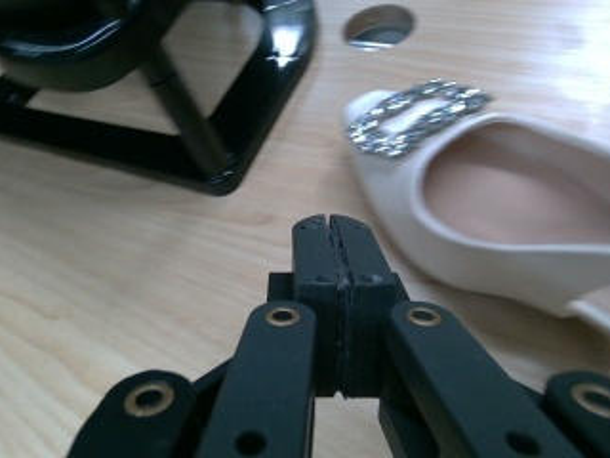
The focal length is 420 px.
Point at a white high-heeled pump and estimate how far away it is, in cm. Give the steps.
Position in the image: (519, 210)
Endpoints: (501, 295), (549, 128)
Size in pixels = √((549 - 501)² + (295 - 128)²) = 174 px
Physical size ≈ 7.0 cm
Depth = focal length × physical size / size in pixels = 420 × 7.0 / 174 = 16.9 cm
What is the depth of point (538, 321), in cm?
16.4
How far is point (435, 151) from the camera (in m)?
0.169
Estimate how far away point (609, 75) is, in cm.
21.9
